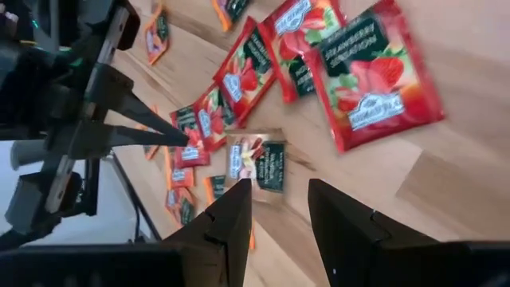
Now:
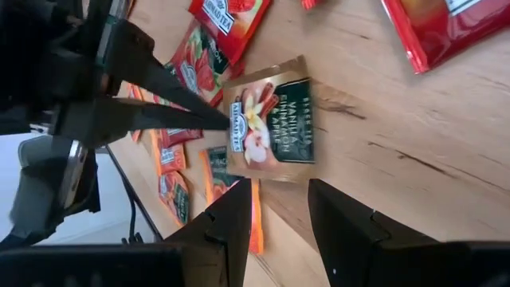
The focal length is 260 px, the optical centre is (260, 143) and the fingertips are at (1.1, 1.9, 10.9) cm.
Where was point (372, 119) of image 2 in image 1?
[319, 172]
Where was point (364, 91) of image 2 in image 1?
[316, 155]
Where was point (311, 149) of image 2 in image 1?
[282, 184]
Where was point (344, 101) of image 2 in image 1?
[305, 158]
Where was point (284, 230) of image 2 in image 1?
[265, 237]
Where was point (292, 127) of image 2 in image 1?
[271, 169]
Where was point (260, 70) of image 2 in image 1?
[256, 129]
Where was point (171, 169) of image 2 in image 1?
[180, 185]
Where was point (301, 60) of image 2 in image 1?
[281, 129]
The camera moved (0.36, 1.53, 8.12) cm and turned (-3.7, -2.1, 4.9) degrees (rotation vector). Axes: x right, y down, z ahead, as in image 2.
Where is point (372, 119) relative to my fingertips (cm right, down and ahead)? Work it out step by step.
Match in image 1: (319, 172)
Lens distortion: small
With the camera's turn undone = (319, 172) rotated by (3.7, 2.1, -4.9) degrees = (330, 150)
Parallax in x = 330 - 372 = -42 px
Pixels from centre = 330 - 260 = 70 px
Depth = (focal length * move right - pixels from centre * move ahead) / parallax = (260 * 0.36 - 70 * 8.12) / (-42) = (93.6 - 568.4) / (-42) = -474.8 / (-42) = 11.3 cm
Right of the camera = (x - centre x) * depth / focal length = (372 - 260) * 11.3 / 260 = 4.9 cm
Down from the camera = (y - centre y) * depth / focal length = (119 - 143) * 11.3 / 260 = -1.0 cm
From the fingertips = (right, down, depth) - fingertips = (4.9, -1.0, 11.3) - (1.1, 1.9, 10.9) = (3.8, -2.9, 0.4) cm
Is that point where the fingertips would close? no
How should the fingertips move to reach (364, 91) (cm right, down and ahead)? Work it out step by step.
Match in image 1: (316, 155)
Lens distortion: small
With the camera's turn undone = (316, 155) rotated by (3.7, 2.1, -4.9) degrees = (326, 133)
Parallax in y = 133 - 91 = 42 px
Pixels from centre = 133 - 143 = -10 px
Depth = (focal length * move down - pixels from centre * move ahead) / parallax = (260 * 1.53 - (-10) * 8.12) / 42 = (397.8 - (-81.2)) / 42 = 479 / 42 = 11.4 cm
Right of the camera = (x - centre x) * depth / focal length = (364 - 260) * 11.4 / 260 = 4.6 cm
Down from the camera = (y - centre y) * depth / focal length = (91 - 143) * 11.4 / 260 = -2.3 cm
From the fingertips = (right, down, depth) - fingertips = (4.6, -2.3, 11.4) - (1.1, 1.9, 10.9) = (3.5, -4.2, 0.5) cm
Is that point where the fingertips would close? no
